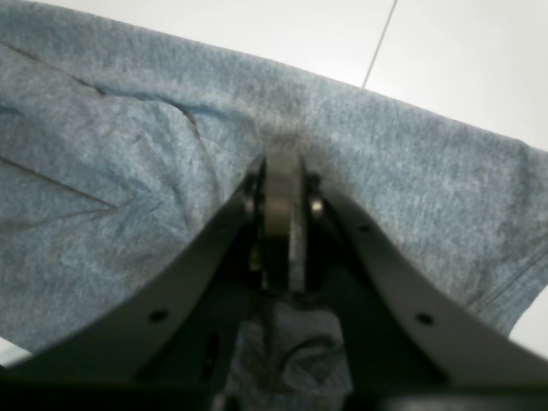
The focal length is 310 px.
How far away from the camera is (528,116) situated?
6.70 inches

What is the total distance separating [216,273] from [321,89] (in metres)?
0.13

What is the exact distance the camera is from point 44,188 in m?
0.18

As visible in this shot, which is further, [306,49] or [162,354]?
[306,49]

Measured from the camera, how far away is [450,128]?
158 mm

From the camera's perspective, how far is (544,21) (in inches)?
6.60

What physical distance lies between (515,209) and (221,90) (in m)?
0.17

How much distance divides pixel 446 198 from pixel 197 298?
0.14 m

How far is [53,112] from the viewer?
0.17 metres

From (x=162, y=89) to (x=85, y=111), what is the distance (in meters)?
0.04

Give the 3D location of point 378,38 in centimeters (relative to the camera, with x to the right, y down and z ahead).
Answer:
(6.1, -9.7, 17.9)

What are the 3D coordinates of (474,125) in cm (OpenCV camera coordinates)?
(11.6, -4.6, 17.4)

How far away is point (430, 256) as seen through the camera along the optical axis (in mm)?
158

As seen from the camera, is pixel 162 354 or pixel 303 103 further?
pixel 303 103

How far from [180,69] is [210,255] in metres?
0.14

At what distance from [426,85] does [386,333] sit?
6.45 inches

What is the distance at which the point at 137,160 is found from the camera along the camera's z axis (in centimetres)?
16.9

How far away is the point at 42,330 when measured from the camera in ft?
0.60

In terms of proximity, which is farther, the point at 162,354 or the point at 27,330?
the point at 27,330

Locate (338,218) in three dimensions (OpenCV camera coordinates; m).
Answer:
(0.018, 0.004, 0.088)

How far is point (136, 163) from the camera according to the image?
16.8 cm
